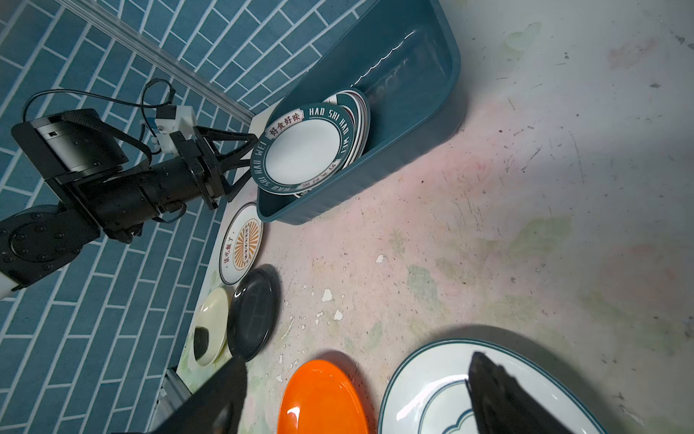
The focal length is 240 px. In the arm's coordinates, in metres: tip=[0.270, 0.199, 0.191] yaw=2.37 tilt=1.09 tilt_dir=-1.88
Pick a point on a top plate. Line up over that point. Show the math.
Top plate: pixel (304, 150)
Spot straight below the gripper: (479, 358)
Gap right in the image ≈ -0.200 m
Gap up in the image ≈ 0.298 m
Image right, in the arm's axes = (cos(yaw), sin(yaw)) = (cos(2.37), sin(2.37)) = (-0.717, 0.697)
Image up, in the arm's axes = (-sin(yaw), cos(yaw)) = (-0.697, -0.717)
Move = gap right · image right + gap up · image up = -0.200 · (-0.717, 0.697) + 0.298 · (-0.697, -0.717) = (-0.064, -0.353) m
New position = tip + move = (0.270, 0.199) + (-0.064, -0.353) = (0.206, -0.154) m
Length of the move = √((-0.064)² + (-0.353)²) = 0.359 m
Lined up to begin with (within 0.02 m)? 0.359 ≥ 0.02, so no
